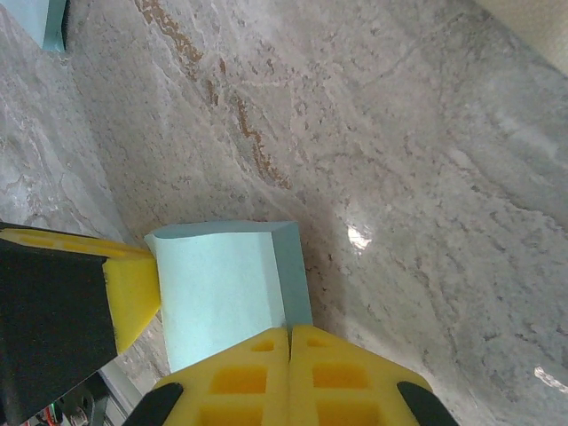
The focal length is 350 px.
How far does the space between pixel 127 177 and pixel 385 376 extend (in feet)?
0.460

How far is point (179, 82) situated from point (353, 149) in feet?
0.238

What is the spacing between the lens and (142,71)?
136mm

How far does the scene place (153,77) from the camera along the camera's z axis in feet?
0.437

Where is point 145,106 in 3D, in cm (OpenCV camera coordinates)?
(-5.7, -4.4, 14.0)

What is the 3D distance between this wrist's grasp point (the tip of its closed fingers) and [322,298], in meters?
0.021

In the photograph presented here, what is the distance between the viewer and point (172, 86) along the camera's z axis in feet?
0.420

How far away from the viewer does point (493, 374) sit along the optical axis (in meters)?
0.083

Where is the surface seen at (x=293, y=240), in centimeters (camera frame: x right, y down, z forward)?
(0.2, 0.8, 9.7)

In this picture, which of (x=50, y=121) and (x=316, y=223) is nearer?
(x=316, y=223)

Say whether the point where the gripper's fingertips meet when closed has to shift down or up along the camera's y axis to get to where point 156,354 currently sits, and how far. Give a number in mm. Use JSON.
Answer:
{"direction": "down", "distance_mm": 38}

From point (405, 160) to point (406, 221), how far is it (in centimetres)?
1.5

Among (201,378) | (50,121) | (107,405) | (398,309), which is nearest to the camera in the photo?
(201,378)

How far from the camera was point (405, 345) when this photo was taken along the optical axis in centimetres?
9.6

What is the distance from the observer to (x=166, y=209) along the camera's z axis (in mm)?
147

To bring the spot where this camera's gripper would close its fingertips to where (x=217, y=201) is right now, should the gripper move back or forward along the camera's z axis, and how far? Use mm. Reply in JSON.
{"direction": "forward", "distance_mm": 34}

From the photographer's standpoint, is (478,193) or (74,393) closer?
(478,193)

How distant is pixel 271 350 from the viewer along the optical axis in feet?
0.259

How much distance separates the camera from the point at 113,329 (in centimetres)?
12.2

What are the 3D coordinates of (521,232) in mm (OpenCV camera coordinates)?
(51, 4, 74)

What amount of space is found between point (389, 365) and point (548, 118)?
2.27 inches

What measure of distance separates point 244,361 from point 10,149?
25.9 centimetres

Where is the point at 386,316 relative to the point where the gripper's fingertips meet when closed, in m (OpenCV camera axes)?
(0.027, -0.006, 0.004)

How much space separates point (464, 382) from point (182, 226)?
107 millimetres

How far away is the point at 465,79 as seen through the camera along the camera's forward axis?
74 mm

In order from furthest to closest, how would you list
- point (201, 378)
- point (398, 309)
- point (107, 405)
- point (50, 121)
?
point (107, 405) > point (50, 121) > point (398, 309) > point (201, 378)

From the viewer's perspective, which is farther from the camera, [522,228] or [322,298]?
[322,298]
